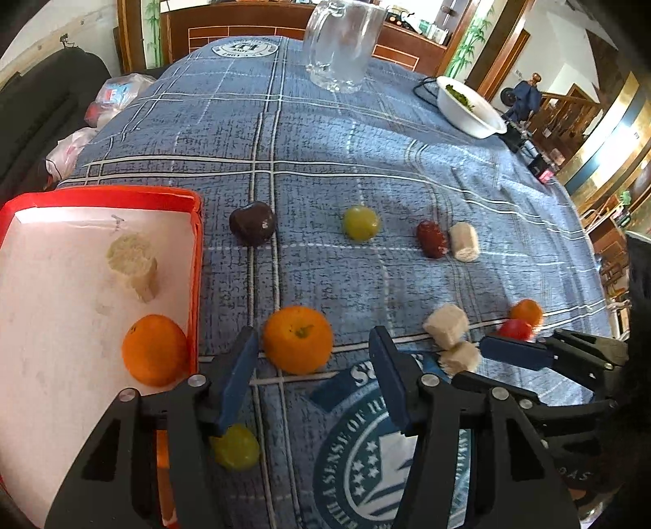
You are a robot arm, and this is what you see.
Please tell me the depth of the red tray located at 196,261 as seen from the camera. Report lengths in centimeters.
11.9cm.
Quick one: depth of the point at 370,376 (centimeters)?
13.7cm.
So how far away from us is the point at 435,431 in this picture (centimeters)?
5.2cm.
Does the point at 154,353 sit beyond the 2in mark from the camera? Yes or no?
Yes.
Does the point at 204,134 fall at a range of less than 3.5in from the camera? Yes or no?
No.
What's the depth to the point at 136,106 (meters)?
0.204m.
